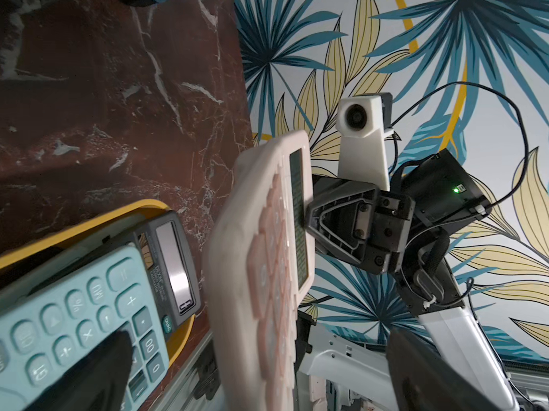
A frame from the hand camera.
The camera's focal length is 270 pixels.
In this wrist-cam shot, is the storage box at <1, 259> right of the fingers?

no

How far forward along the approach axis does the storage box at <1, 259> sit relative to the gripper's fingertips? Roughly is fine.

Only counting the approach direction, the storage box at <1, 259> is forward of the fingertip plane by 6 centimetres.

